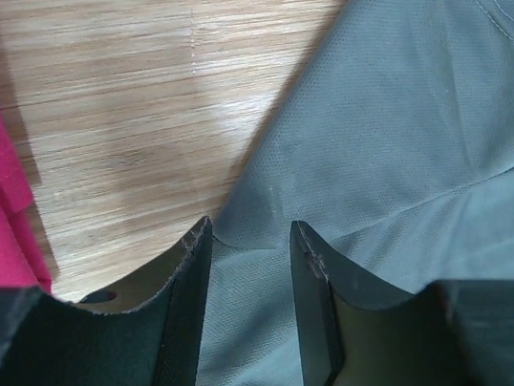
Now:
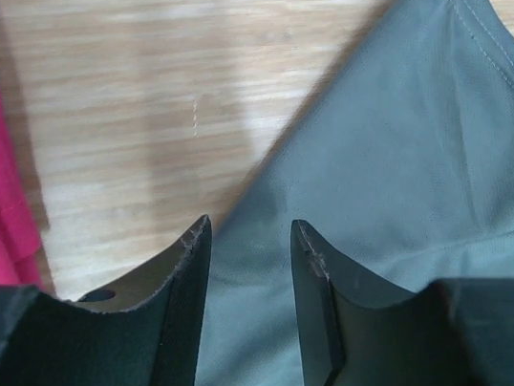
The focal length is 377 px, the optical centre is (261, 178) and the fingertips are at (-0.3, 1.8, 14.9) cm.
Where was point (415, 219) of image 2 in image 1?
[414, 168]
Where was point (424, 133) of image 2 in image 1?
[418, 82]
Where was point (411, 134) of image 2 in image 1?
[405, 84]
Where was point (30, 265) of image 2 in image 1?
[24, 220]
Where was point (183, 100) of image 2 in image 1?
[180, 35]
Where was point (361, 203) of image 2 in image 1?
[363, 153]
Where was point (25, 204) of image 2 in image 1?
[13, 153]
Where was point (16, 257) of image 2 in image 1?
[9, 211]
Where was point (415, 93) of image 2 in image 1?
[408, 41]
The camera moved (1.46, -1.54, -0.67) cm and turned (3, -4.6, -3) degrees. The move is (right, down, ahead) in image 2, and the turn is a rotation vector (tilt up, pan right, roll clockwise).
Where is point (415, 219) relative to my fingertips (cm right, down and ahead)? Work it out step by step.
In image 1: (414, 168)
Lens distortion: small
Without the rotation = (414, 168) rotated by (-3, 4.6, 3) degrees = (450, 197)
Disparity in x = 450 - 415 = 35 px
Pixels from centre = 450 - 261 = 189 px
Depth = (focal length * move right - pixels from centre * move ahead) / disparity = (377 * 1.46 - 189 * (-0.67)) / 35 = (550.42 - (-126.63)) / 35 = 677.05 / 35 = 19.3 cm
Right of the camera = (x - centre x) * depth / focal length = (415 - 261) * 19.3 / 377 = 7.9 cm
Down from the camera = (y - centre y) * depth / focal length = (219 - 178) * 19.3 / 377 = 2.1 cm
Offset = (right, down, depth) - fingertips = (7.9, 2.1, 19.3) - (-0.3, 1.8, 14.9) = (8.2, 0.3, 4.4) cm
If I closed now, would that point be between the fingertips? no
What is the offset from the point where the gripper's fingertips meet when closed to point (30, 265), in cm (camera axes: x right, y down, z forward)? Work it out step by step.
In image 1: (24, 220)
Lens distortion: small
Without the rotation = (24, 220) rotated by (-3, 4.6, 3) degrees = (61, 226)
Disparity in y = 226 - 265 = -39 px
Pixels from centre = 226 - 178 = 48 px
Depth = (focal length * move down - pixels from centre * move ahead) / disparity = (377 * (-1.54) - 48 * (-0.67)) / (-39) = (-580.58 - (-32.16)) / (-39) = -548.42 / (-39) = 14.1 cm
Right of the camera ~ -8.8 cm
Down from the camera ~ 3.3 cm
Offset = (right, down, depth) - fingertips = (-8.8, 3.3, 14.1) - (-0.3, 1.8, 14.9) = (-8.5, 1.5, -0.8) cm
If I closed now, would that point be between the fingertips? no
